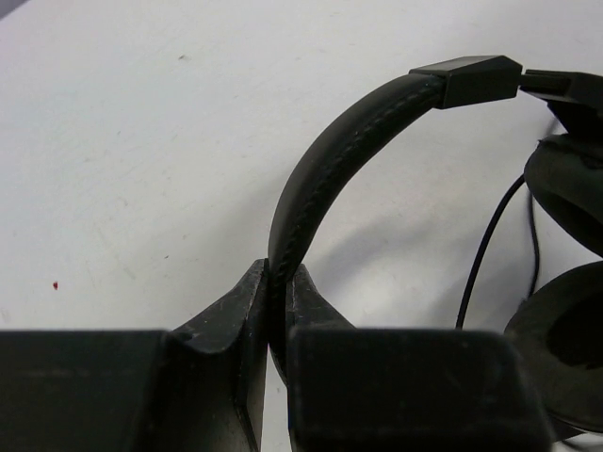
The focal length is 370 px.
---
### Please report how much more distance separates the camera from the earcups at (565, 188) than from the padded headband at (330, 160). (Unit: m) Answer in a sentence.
It's 0.021 m farther away.

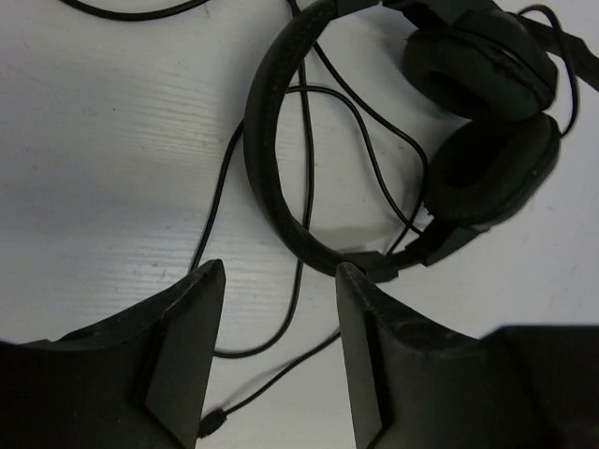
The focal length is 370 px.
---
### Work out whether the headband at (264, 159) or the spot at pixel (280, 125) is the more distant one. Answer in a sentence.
The spot at pixel (280, 125) is further away.

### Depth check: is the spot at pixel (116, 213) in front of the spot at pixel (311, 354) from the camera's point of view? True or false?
true

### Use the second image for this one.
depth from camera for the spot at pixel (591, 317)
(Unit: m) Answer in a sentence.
I'd say 0.440 m.

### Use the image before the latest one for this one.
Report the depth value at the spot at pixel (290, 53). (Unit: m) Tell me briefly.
Approximately 0.312 m.

